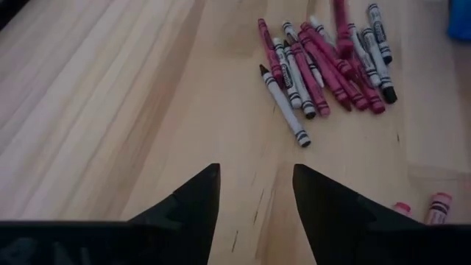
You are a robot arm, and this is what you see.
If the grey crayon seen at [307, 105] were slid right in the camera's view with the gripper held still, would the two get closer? no
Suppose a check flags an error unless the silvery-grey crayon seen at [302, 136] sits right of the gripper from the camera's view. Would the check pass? yes
